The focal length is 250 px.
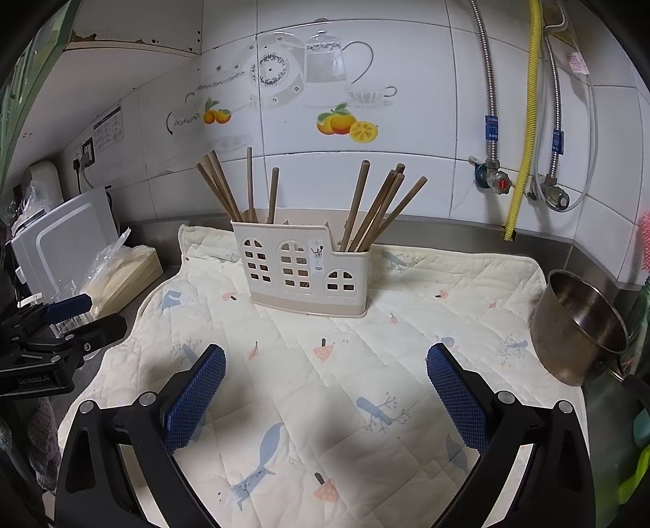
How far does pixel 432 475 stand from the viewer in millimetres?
160

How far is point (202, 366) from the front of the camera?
3.53 inches

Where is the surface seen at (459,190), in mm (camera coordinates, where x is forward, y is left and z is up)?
(366, -232, 146)

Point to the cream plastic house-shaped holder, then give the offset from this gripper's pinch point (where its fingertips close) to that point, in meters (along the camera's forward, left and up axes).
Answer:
[305, 272], offset (0.208, 0.027, 0.041)

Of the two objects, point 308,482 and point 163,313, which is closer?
point 308,482

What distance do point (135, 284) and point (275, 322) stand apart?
0.353m

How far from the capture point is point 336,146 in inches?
14.69

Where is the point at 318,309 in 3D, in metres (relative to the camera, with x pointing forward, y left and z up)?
(0.368, 0.009, -0.049)

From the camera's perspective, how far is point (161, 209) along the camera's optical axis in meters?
0.504

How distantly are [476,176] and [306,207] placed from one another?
1.015 feet

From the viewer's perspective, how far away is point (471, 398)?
0.068 meters

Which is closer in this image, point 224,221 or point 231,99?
point 231,99

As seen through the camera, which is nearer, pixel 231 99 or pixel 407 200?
pixel 407 200

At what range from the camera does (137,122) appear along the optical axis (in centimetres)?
38.4

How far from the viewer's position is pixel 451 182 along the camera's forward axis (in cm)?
36.3

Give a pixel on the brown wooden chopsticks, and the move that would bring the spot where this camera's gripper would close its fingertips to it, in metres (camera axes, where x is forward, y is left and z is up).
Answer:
(376, 207), offset (0.112, -0.051, 0.105)

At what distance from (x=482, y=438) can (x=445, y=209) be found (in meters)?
0.407

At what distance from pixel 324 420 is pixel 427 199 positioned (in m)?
0.368

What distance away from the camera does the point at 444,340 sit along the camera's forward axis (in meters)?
0.311
